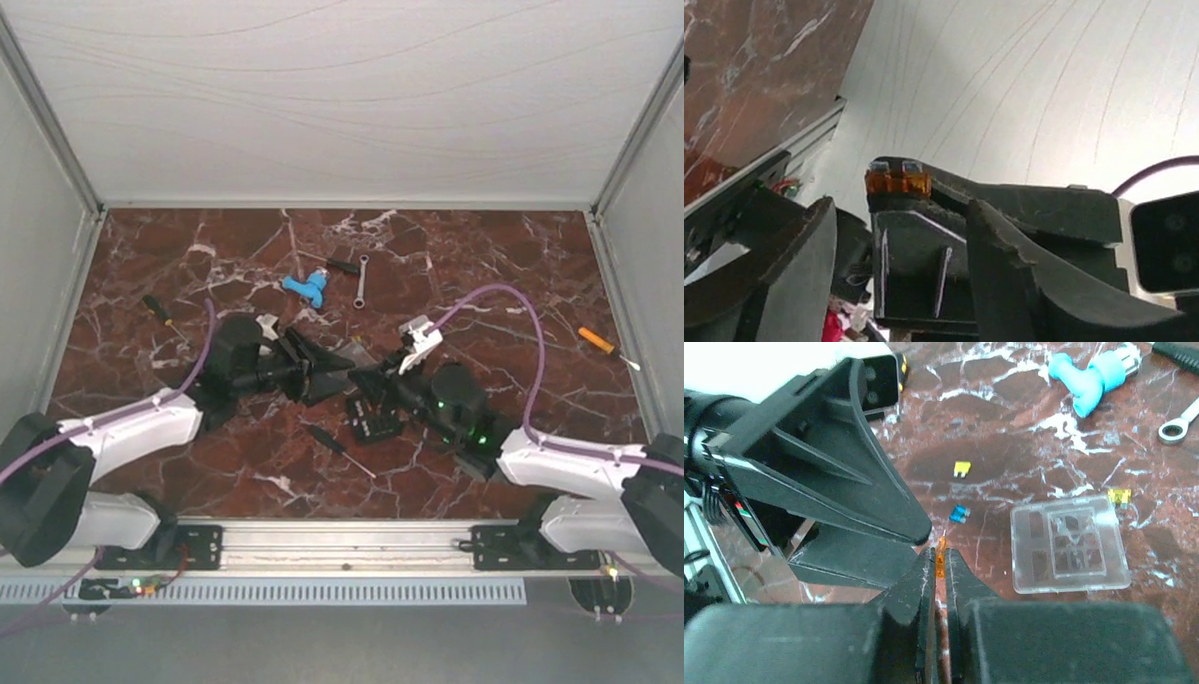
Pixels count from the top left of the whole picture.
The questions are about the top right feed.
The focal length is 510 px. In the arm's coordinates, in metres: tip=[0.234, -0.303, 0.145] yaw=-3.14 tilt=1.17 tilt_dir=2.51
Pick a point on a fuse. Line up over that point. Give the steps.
Fuse: at (899, 176)
Going straight down, the gripper lands at: (881, 202)
Offset right in the image ~ 0.009 m
Offset up in the image ~ 0.005 m
Image right, in the arm's axes = (cos(yaw), sin(yaw)) = (cos(-3.14), sin(-3.14)) = (-1.000, -0.002)
Image up, in the arm's axes = (-sin(yaw), cos(yaw)) = (0.002, -1.000)
Move = offset right * image right + offset up * image up = 0.009 * (-1.000, -0.002) + 0.005 * (0.002, -1.000) = (-0.009, -0.005) m
Target = tip + move = (0.234, -0.303) + (-0.009, -0.005) = (0.225, -0.308) m
Length of the move = sqrt((-0.009)**2 + (-0.005)**2) = 0.010 m
Already lined up (within 0.02 m)? 0.010 < 0.02, so yes
